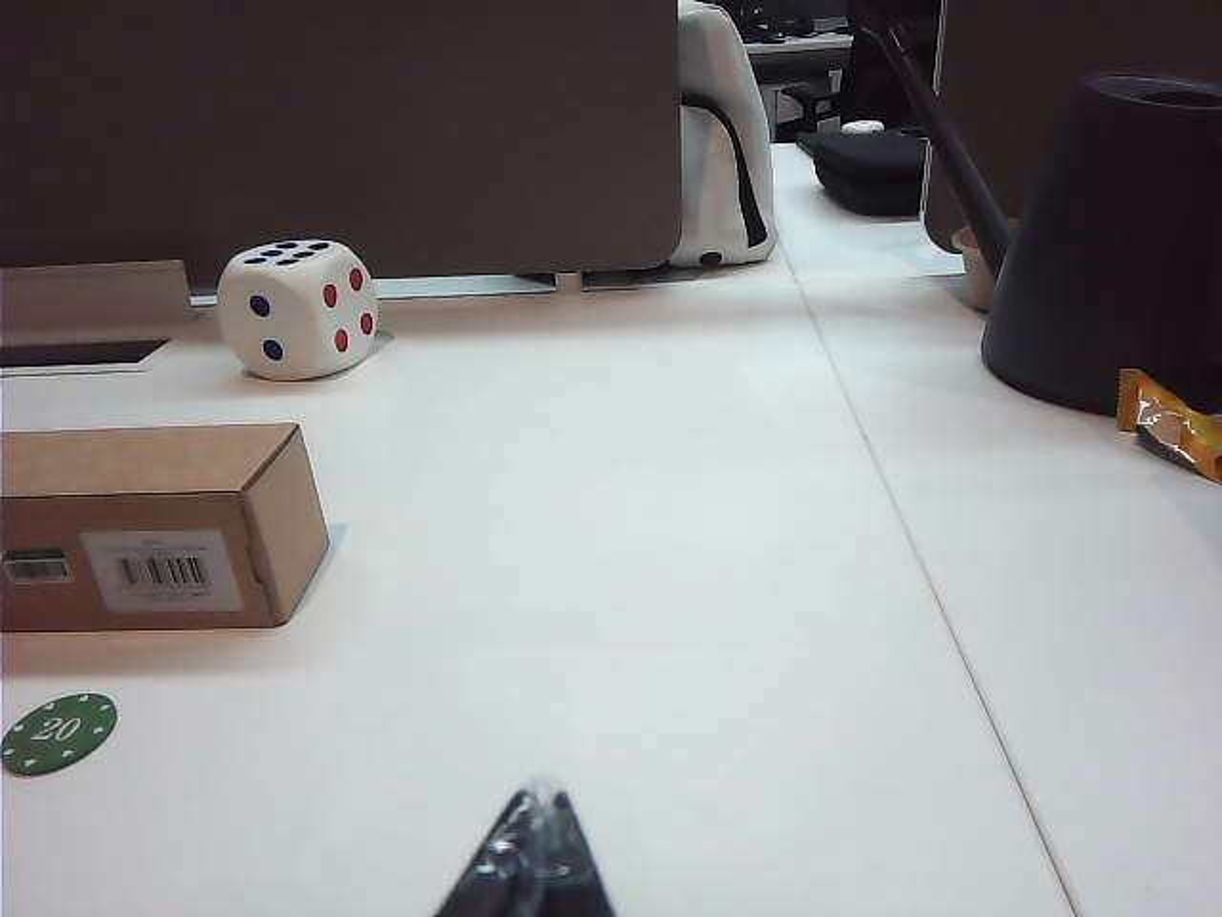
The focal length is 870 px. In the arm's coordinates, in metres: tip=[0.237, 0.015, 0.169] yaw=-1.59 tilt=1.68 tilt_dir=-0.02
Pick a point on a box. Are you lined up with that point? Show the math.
Box: pixel (155, 526)
Spot straight below the gripper: below the image
Gap right in the image ~ -0.191 m
Gap up in the image ~ 0.231 m
Image right, in the arm's axes = (cos(yaw), sin(yaw)) = (cos(-1.59), sin(-1.59)) = (-0.019, -1.000)
Image up, in the arm's axes = (-sin(yaw), cos(yaw)) = (1.000, -0.019)
Move = gap right * image right + gap up * image up = -0.191 * (-0.019, -1.000) + 0.231 * (1.000, -0.019) = (0.235, 0.187) m
New position = tip + move = (0.237, 0.015) + (0.235, 0.187) = (0.472, 0.202) m
Distance to move = sqrt(0.235**2 + 0.187**2) = 0.300 m
Lined up (within 0.02 m)? 0.300 >= 0.02, so no
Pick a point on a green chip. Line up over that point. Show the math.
Green chip: pixel (58, 730)
Spot straight below the gripper: below the image
Gap right in the image ~ -0.215 m
Gap up in the image ~ 0.173 m
Image right, in the arm's axes = (cos(yaw), sin(yaw)) = (cos(-1.59), sin(-1.59)) = (-0.019, -1.000)
Image up, in the arm's axes = (-sin(yaw), cos(yaw)) = (1.000, -0.019)
Move = gap right * image right + gap up * image up = -0.215 * (-0.019, -1.000) + 0.173 * (1.000, -0.019) = (0.177, 0.212) m
New position = tip + move = (0.237, 0.015) + (0.177, 0.212) = (0.414, 0.227) m
Distance to move = sqrt(0.177**2 + 0.212**2) = 0.276 m
Lined up before moving (within 0.02 m)? 0.276 >= 0.02, so no
